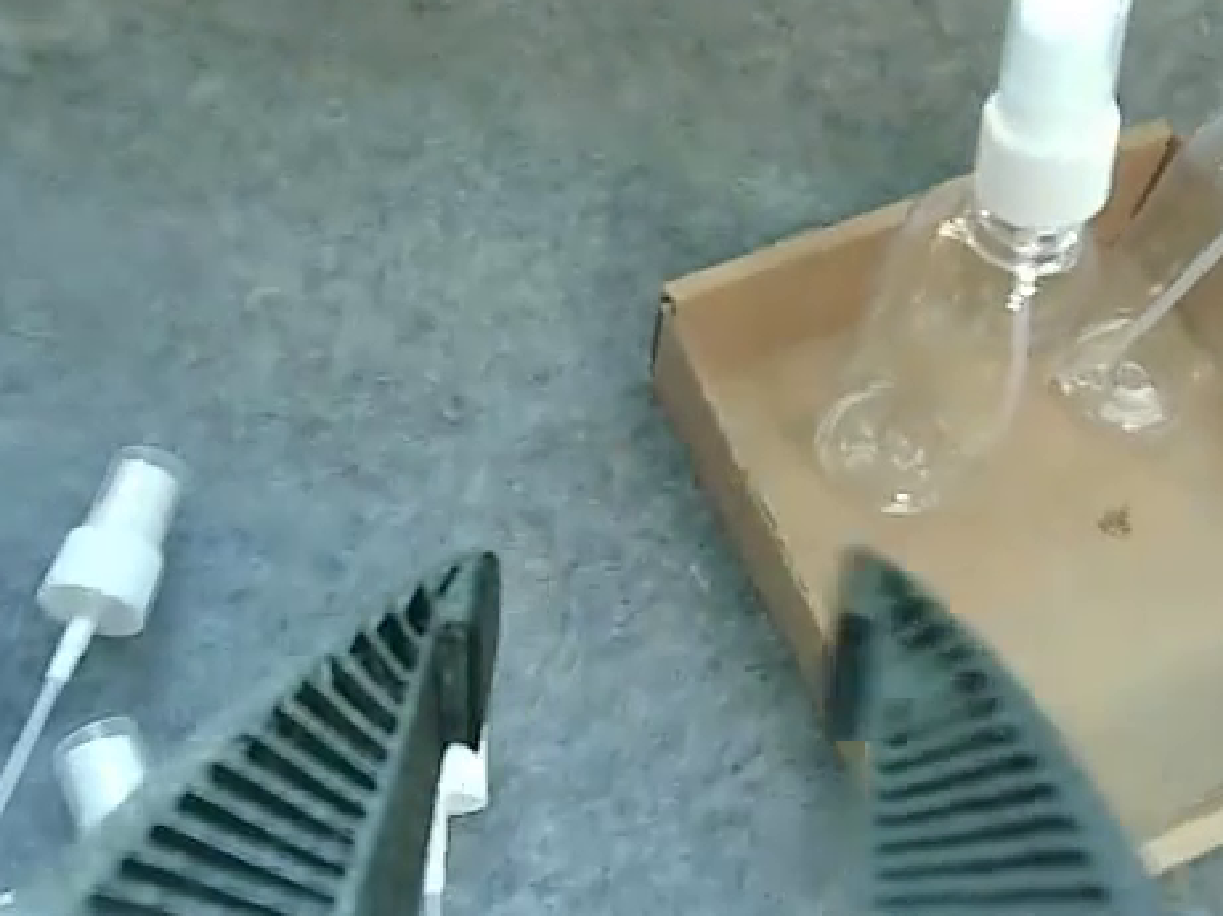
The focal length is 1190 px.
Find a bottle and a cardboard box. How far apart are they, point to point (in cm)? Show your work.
Bottle: at (988, 272), depth ≈ 23.2 cm
Cardboard box: at (1195, 596), depth ≈ 29.0 cm
Offset in the image plane ≈ 10.1 cm
Depth offset = 29.0 - 23.2 = 5.8 cm
Distance = √(offset in the image plane² + depth offset²) = √(10.1² + 5.8²) = 11.6 cm
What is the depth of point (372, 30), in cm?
38.2
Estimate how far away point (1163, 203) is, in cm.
27.2
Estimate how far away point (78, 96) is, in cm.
36.4
